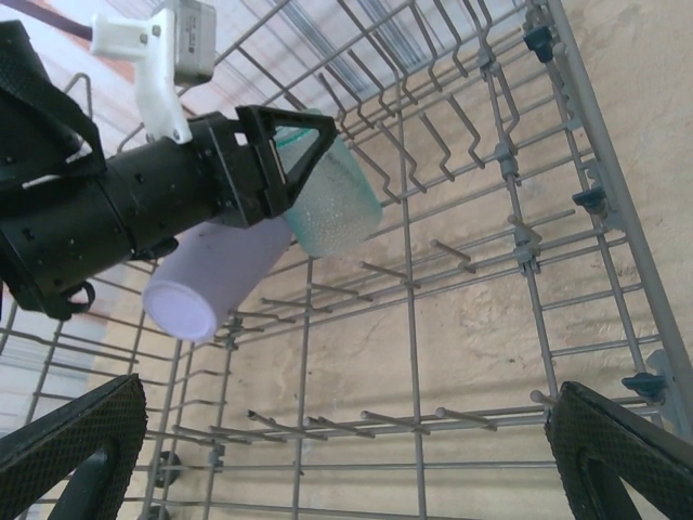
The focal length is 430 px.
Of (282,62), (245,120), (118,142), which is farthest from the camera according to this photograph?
(118,142)

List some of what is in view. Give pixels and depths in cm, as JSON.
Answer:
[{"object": "lavender cup", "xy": [217, 277], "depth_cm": 31.1}]

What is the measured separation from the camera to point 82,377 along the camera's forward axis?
0.753m

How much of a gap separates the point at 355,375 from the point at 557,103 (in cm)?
28.4

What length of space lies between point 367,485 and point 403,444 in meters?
0.044

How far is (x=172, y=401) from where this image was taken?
0.534m

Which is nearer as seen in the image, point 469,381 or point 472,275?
point 469,381

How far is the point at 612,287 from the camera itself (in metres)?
0.249

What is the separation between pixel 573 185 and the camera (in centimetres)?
31.4

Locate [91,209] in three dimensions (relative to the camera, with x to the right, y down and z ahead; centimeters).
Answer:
(-12.9, -2.4, 21.7)

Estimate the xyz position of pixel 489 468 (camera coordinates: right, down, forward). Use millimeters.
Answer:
(95, 137, 275)

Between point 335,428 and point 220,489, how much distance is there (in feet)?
0.537

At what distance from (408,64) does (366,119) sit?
0.337 feet

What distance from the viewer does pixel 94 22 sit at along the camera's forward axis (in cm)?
23.7

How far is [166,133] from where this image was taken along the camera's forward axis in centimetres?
25.3

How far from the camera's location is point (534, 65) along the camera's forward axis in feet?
1.249

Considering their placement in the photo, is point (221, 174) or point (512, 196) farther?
point (512, 196)

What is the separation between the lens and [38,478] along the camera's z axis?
0.213ft
